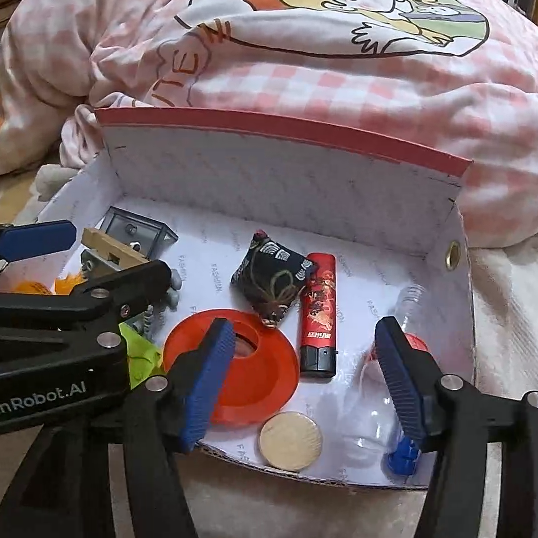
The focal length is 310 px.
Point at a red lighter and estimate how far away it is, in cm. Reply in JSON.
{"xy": [319, 314], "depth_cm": 17.1}
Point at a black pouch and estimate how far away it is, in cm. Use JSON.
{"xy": [274, 276], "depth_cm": 16.0}
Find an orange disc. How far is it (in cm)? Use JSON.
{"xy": [251, 368], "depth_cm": 13.5}
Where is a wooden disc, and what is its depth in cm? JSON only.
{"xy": [291, 441], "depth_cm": 12.3}
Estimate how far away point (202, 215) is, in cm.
23.5
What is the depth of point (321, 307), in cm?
17.5
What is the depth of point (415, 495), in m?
0.111
